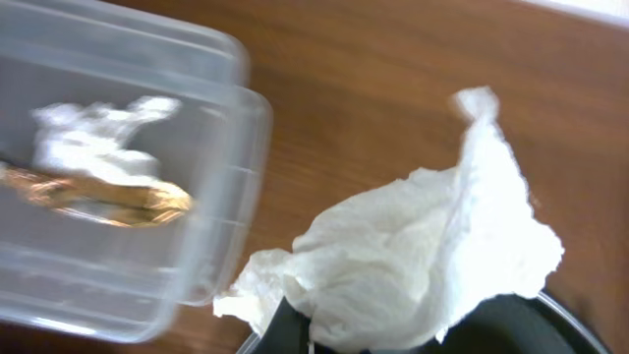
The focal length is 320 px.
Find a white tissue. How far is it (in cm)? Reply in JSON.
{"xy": [84, 134], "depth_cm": 24.6}
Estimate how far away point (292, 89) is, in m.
0.295
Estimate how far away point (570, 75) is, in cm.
30.6
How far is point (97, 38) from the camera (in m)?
0.273
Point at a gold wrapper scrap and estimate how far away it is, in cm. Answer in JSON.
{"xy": [119, 206], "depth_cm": 25.4}
